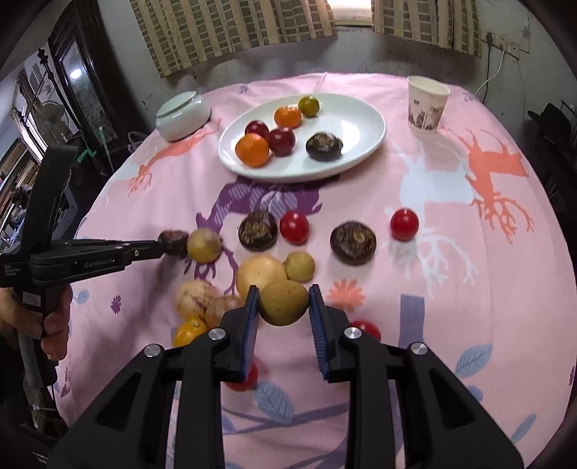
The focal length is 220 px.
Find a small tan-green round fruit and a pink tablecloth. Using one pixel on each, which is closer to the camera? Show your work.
Small tan-green round fruit: at (283, 302), depth ≈ 10.7 cm
Pink tablecloth: at (451, 274), depth ≈ 16.6 cm
Depths: 10.7 < 16.6
Closer: small tan-green round fruit
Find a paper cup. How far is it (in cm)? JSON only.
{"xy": [427, 103], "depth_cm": 23.2}
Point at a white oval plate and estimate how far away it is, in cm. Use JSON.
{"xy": [355, 123], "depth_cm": 31.6}
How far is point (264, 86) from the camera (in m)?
0.502
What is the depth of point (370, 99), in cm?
36.1
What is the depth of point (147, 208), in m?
0.319
